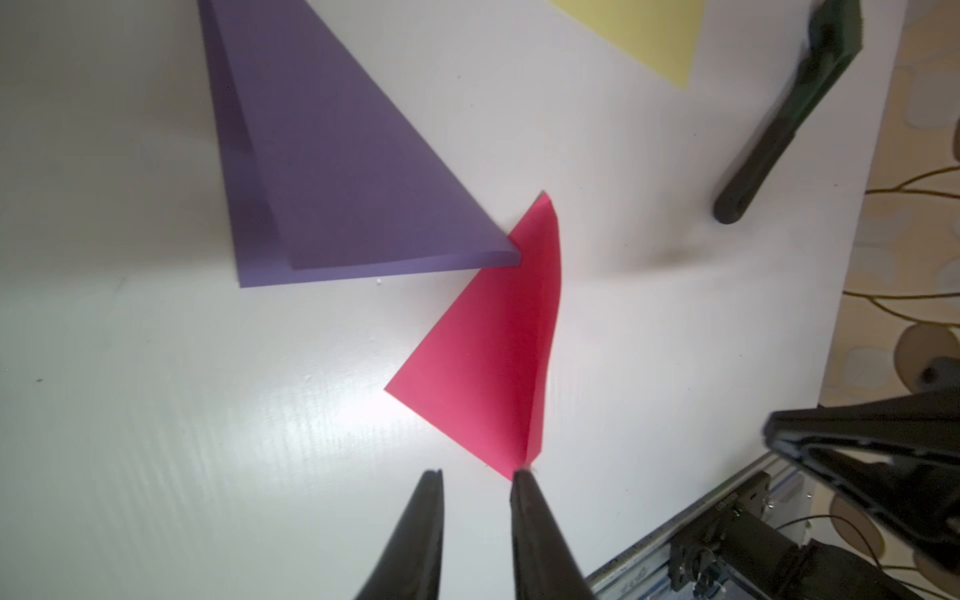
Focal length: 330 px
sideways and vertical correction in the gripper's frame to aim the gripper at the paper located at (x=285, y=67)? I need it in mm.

Go 76mm to the left and 105mm up.

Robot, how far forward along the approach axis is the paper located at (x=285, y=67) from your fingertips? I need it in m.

0.093m or so.

